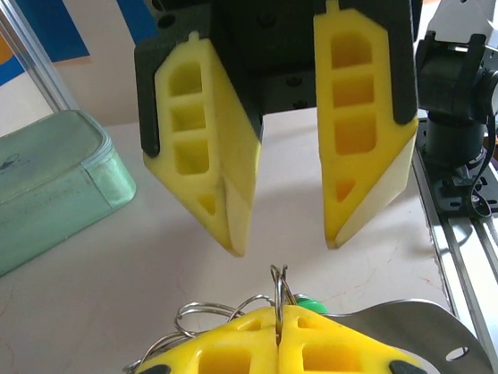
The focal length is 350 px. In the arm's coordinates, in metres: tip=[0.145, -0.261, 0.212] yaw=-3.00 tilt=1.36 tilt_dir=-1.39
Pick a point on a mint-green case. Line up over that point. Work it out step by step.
Mint-green case: at (57, 175)
Spot straight below the gripper: below the picture
Offset right in the picture ≈ -0.304 m
Offset up in the picture ≈ 0.310 m
Picture right, in the arm's axes = (cos(yaw), sin(yaw)) = (cos(-3.00), sin(-3.00)) = (-0.990, -0.141)
Picture up, in the arm's axes = (-sin(yaw), cos(yaw)) = (0.141, -0.990)
Move = offset right · picture right + offset up · picture up = -0.304 · (-0.990, -0.141) + 0.310 · (0.141, -0.990) = (0.345, -0.264) m
New position = tip + move = (0.145, -0.261) + (0.345, -0.264) = (0.490, -0.525) m
Length of the move = √(0.345² + (-0.264)²) = 0.434 m
Already lined up (within 0.02 m)? 0.434 ≥ 0.02, so no
